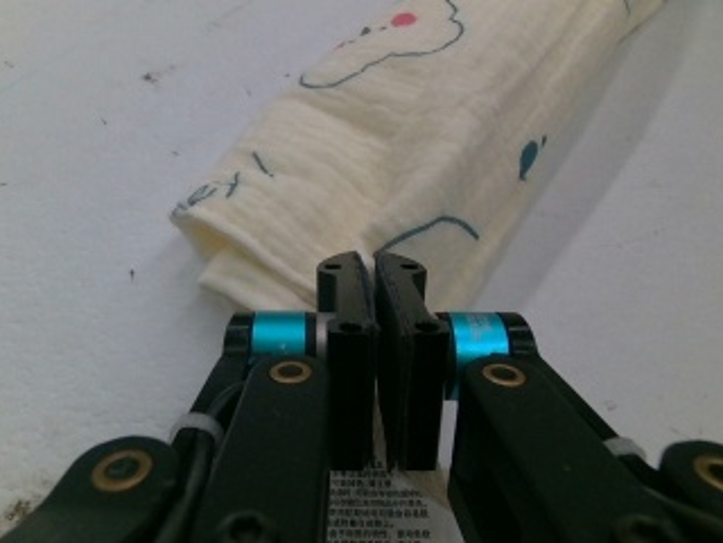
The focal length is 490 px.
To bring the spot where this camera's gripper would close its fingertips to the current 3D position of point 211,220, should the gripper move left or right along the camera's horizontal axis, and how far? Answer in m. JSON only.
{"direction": "left", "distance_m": 0.031}

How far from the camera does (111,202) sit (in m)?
0.147

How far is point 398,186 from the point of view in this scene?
0.120 metres

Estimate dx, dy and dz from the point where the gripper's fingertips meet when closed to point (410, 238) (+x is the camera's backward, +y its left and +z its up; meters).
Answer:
(-0.001, -0.011, 0.015)

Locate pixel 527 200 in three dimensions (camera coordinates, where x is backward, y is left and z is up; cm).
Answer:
(-16.0, -5.2, 2.2)

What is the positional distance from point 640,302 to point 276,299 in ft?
0.340

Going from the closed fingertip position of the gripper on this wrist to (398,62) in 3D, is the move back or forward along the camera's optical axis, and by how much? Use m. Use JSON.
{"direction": "forward", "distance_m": 0.039}

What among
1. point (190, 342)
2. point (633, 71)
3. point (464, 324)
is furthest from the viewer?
point (633, 71)

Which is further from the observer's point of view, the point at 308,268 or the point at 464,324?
the point at 308,268

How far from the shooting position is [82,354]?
120 mm

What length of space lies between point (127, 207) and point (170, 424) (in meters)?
0.071

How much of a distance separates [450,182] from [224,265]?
0.058 m

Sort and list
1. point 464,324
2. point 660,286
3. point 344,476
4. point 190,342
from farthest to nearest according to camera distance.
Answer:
point 660,286 → point 190,342 → point 344,476 → point 464,324

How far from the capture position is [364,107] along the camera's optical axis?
0.457 feet

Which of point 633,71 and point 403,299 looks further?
point 633,71

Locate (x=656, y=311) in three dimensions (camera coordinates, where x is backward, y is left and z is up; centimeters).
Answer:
(-14.1, -8.0, -1.1)

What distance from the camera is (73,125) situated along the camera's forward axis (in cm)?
16.4

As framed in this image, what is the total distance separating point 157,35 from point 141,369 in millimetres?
148

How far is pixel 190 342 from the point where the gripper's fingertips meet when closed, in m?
0.046

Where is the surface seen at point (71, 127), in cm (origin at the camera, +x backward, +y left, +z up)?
(-16.3, 10.2, 5.0)

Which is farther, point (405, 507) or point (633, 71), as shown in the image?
point (633, 71)

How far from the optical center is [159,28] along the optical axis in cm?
19.8

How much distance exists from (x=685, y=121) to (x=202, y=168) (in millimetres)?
173

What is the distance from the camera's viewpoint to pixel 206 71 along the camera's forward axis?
0.605 feet

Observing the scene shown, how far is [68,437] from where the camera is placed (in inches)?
4.27

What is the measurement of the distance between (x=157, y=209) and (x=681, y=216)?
0.163 meters

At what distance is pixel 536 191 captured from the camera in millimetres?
162
